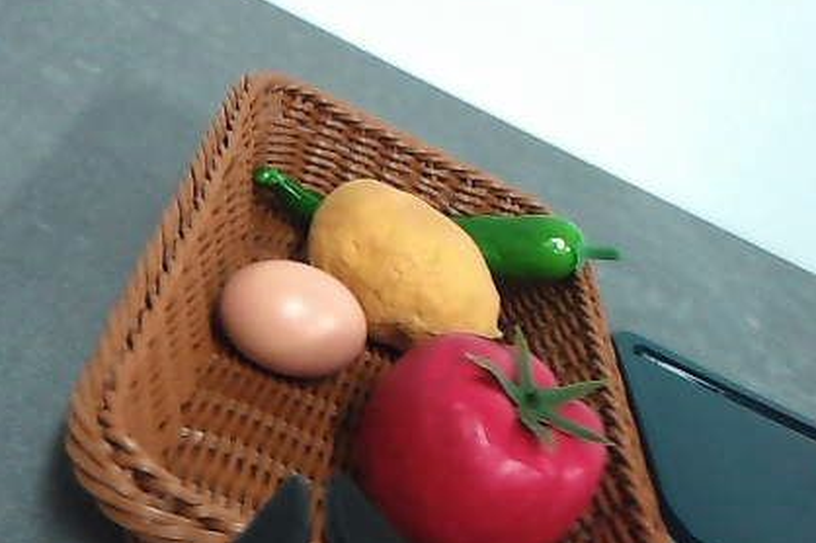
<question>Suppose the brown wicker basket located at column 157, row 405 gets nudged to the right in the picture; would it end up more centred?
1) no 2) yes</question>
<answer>2)</answer>
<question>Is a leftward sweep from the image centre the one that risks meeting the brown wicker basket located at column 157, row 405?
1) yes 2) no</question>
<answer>1)</answer>
